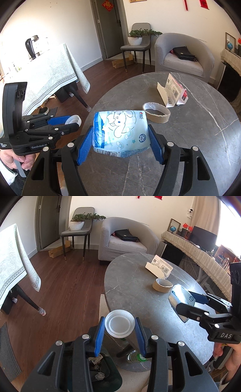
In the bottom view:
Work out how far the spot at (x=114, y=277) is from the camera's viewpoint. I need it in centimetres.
22.7 centimetres
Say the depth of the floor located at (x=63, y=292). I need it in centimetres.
78.0 centimetres
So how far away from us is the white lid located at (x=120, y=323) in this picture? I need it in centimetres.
12.2 centimetres
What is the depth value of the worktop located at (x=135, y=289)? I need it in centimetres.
21.3 centimetres
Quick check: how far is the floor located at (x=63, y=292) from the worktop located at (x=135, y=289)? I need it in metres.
0.813 metres
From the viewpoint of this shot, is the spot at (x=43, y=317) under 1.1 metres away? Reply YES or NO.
YES
